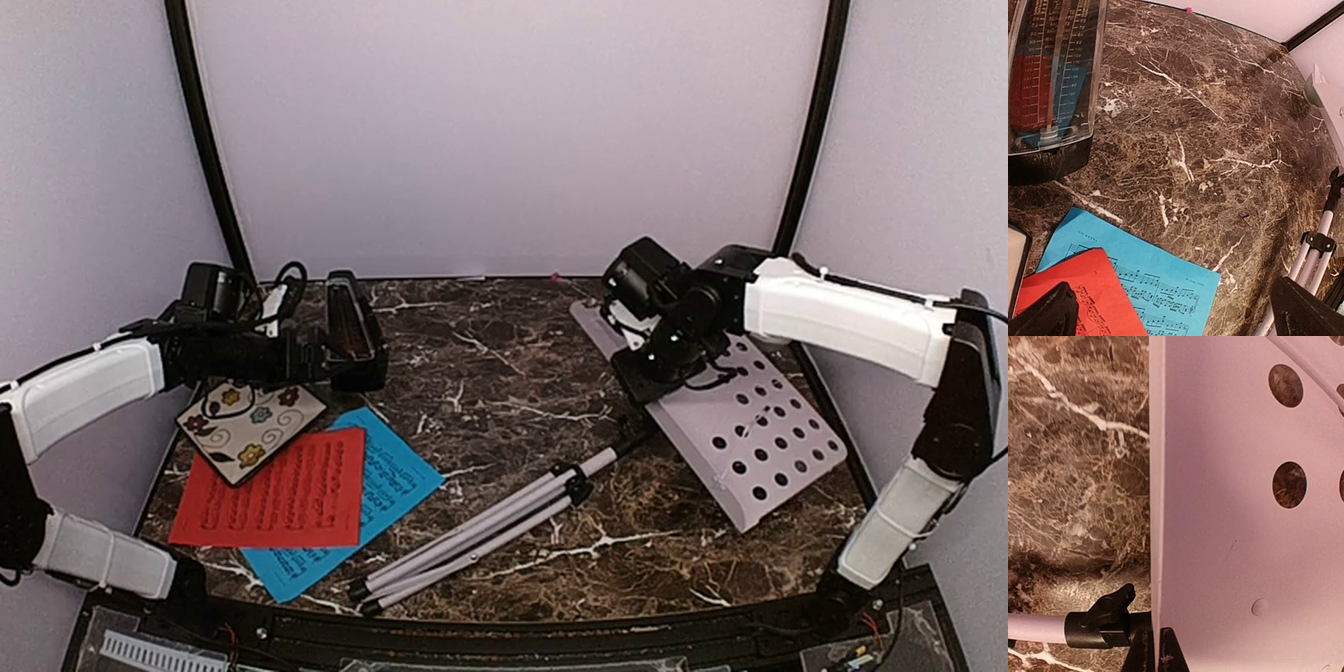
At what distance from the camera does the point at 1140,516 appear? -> I'd say 20.3 centimeters.
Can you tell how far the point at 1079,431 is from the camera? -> Depth: 18.9 centimeters.
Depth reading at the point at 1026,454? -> 18.4 centimeters from the camera.
